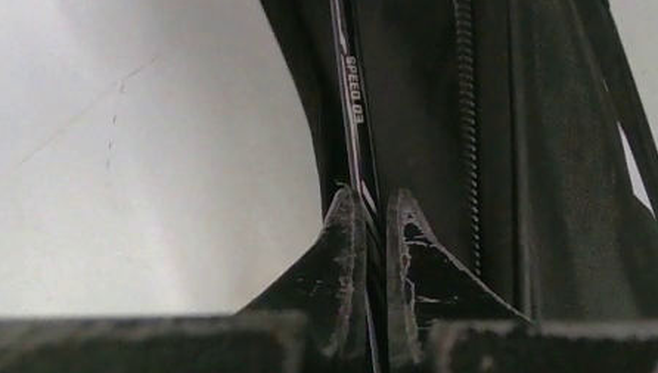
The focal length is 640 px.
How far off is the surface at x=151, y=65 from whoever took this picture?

~37.2 cm

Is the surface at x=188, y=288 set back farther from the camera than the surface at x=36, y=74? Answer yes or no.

No

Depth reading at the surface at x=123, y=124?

~37.4 cm

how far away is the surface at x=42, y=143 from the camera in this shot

~39.6 cm

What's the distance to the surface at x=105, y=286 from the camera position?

~36.1 cm

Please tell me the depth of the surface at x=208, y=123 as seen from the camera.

~35.1 cm

